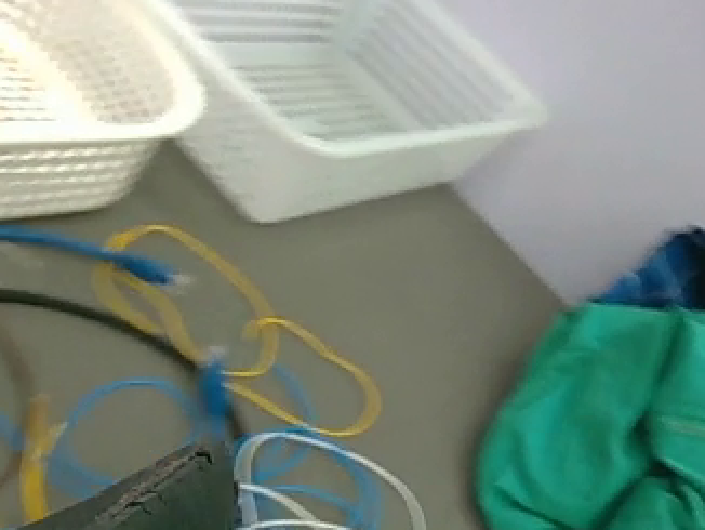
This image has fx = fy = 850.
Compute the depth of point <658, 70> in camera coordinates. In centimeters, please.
Roughly 72.1 centimeters.
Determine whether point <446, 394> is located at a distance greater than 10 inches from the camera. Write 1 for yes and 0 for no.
1
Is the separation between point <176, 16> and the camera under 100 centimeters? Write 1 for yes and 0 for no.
1
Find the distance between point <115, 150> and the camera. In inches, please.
Roughly 20.2 inches.
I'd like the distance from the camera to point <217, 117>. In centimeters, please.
Roughly 60.3 centimeters.
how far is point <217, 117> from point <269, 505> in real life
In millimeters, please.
Roughly 275 millimeters.
